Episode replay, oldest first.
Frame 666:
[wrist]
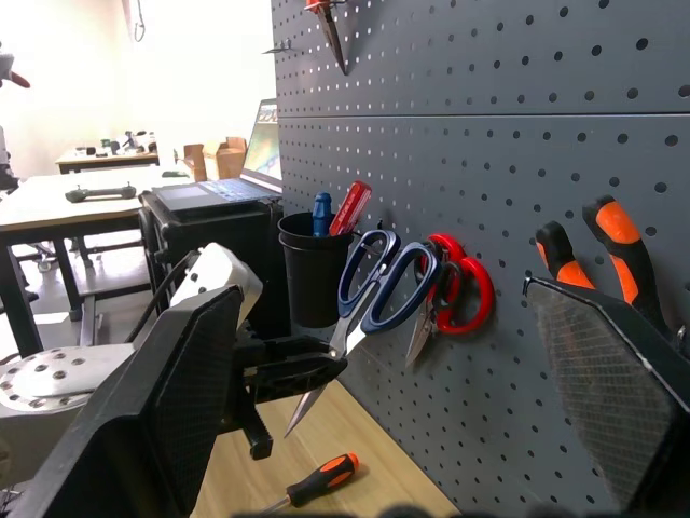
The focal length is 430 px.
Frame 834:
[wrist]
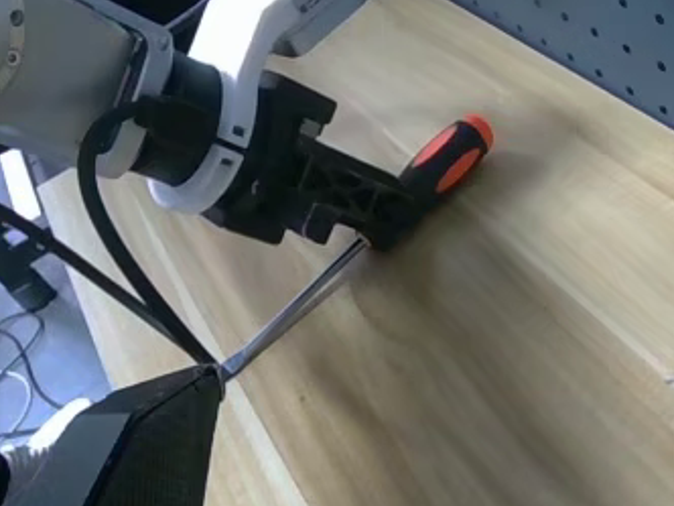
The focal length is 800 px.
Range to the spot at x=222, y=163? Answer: 314 mm
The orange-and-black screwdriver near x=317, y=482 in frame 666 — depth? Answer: 452 mm
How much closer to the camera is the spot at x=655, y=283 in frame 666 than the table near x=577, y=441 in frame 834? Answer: 72 mm
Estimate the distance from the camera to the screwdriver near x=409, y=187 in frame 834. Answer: 383 mm
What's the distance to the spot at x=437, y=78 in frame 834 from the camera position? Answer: 480 mm
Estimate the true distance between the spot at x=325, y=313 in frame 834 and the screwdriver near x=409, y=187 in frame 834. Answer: 72 mm
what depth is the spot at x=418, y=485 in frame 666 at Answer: 461 mm
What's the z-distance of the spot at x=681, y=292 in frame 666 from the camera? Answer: 223 mm
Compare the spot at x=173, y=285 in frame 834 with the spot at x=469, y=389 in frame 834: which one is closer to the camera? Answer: the spot at x=469, y=389 in frame 834
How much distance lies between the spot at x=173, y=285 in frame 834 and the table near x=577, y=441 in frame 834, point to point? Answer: 234 mm
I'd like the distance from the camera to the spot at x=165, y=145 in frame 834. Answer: 306 mm
